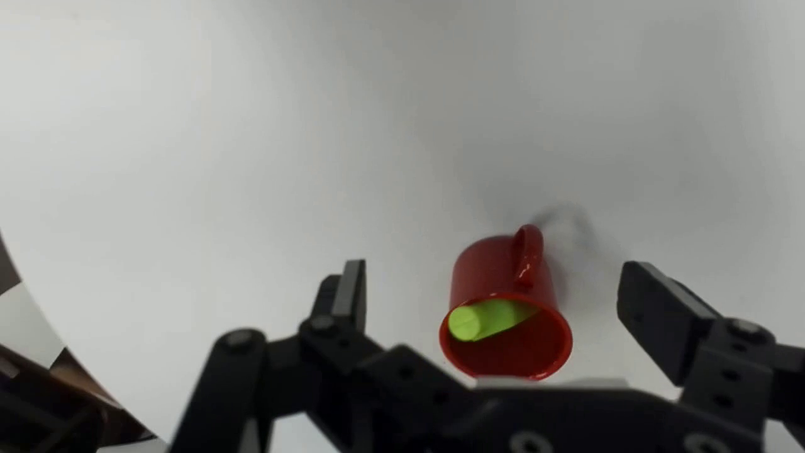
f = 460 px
Prompt: Is the handle less than 4 cm in width?
[A] Yes
[B] No
Response: [A]

Prompt: The location of the red mug located at 501,271: how do I move the handle located at 526,243 there, using the camera's left/right, up/down and forward/back?
[A] 2.1 cm to the left / 2.1 cm down / 0.9 cm back
[B] 2.1 cm to the right / 2.1 cm down / 0.9 cm back
[C] 2.1 cm to the left / 2.1 cm up / 0.9 cm back
[D] 2.1 cm to the right / 2.1 cm up / 0.9 cm back
Response: [A]

